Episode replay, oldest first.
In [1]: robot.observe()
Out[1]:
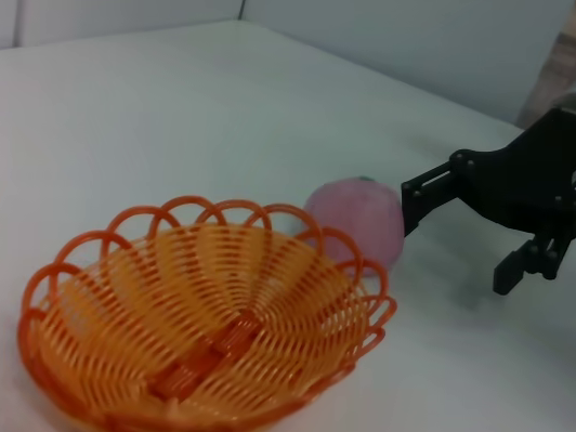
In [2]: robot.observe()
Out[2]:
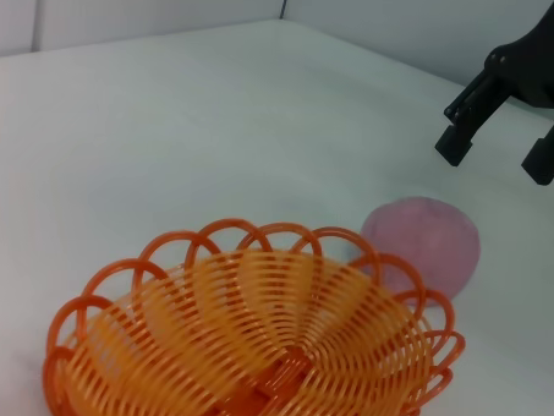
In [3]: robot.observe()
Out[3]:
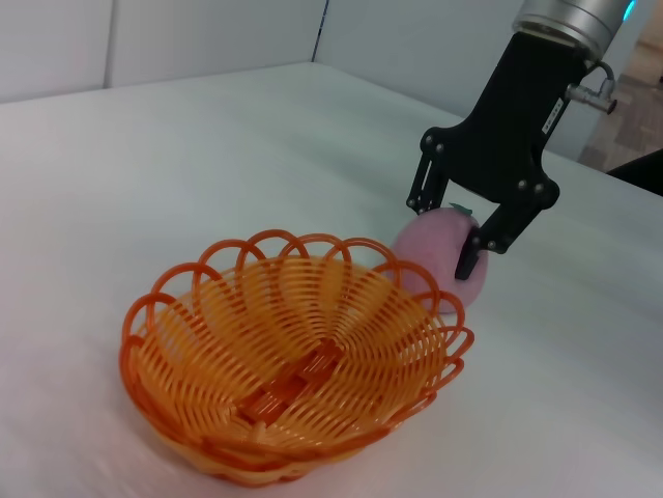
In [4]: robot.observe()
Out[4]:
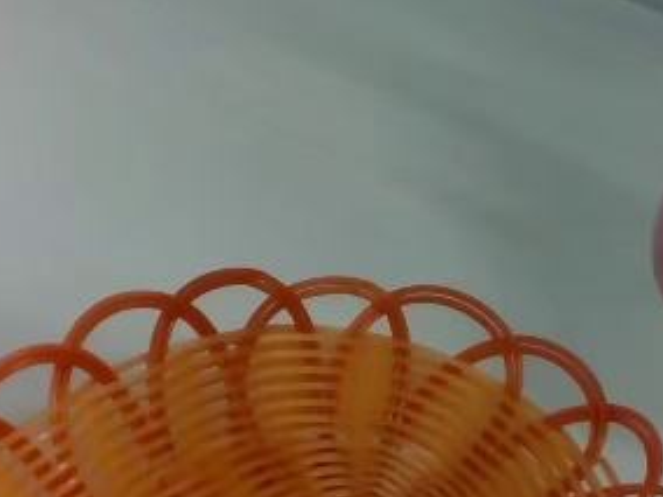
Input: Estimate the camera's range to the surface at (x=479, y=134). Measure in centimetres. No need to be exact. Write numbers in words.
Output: fifty-five centimetres
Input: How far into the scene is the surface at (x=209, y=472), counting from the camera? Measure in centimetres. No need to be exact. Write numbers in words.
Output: twenty-nine centimetres
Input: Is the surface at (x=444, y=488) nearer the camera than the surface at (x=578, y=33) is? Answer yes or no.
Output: yes
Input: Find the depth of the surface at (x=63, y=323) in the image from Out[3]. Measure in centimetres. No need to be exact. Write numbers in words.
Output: twenty-eight centimetres
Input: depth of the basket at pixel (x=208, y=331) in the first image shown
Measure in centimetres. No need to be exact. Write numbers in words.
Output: twenty-nine centimetres
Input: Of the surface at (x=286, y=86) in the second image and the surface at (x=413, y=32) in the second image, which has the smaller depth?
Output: the surface at (x=286, y=86) in the second image
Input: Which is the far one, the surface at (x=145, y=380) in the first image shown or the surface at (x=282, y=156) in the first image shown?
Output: the surface at (x=282, y=156) in the first image shown
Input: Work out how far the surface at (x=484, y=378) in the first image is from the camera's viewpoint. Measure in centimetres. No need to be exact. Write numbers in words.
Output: thirty-two centimetres
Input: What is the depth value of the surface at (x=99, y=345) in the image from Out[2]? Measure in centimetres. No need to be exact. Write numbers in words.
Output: twenty-six centimetres
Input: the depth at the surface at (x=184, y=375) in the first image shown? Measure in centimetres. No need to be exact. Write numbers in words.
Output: twenty-six centimetres
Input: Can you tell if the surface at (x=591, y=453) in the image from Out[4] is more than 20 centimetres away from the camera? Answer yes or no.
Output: yes
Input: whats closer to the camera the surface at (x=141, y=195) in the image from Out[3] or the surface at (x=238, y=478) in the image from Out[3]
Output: the surface at (x=238, y=478) in the image from Out[3]
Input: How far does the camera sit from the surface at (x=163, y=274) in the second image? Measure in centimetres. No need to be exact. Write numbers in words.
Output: twenty-nine centimetres
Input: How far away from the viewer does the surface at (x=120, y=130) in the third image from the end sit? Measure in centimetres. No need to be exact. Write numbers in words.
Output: forty-seven centimetres
